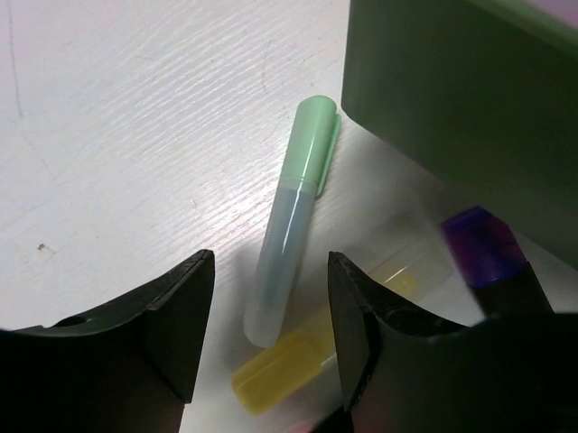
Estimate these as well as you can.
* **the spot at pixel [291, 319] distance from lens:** 17.6 cm
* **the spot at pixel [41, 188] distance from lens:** 19.1 cm
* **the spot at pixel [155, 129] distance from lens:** 18.6 cm
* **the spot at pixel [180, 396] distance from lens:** 10.1 cm
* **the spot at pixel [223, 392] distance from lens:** 17.9 cm
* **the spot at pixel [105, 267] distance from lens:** 18.6 cm
